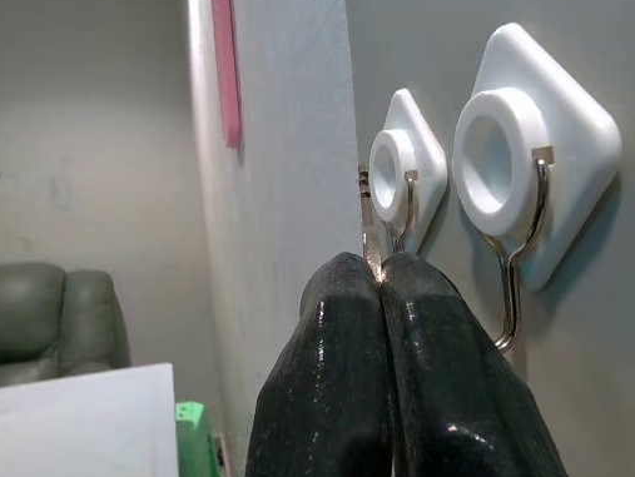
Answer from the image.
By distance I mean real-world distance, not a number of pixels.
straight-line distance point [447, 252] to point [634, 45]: 74 millimeters
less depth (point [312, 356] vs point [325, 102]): Point [312, 356]
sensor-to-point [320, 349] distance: 65 millimeters
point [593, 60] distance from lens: 86 millimeters
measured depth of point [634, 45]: 77 millimeters
